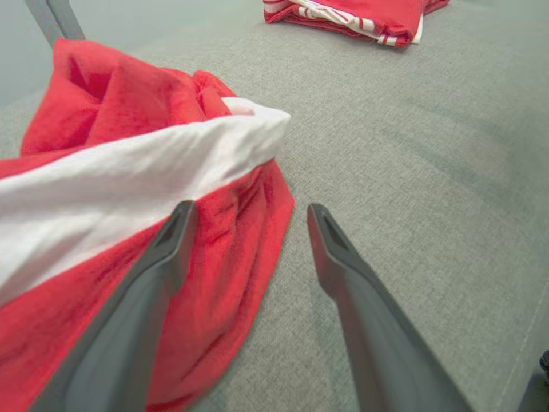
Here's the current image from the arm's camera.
depth reading for the surface at column 25, row 109: 21.7cm
the surface at column 457, row 338 to the surface at column 205, row 368 dist: 10.9cm
estimated depth of the surface at column 205, row 368: 10.6cm
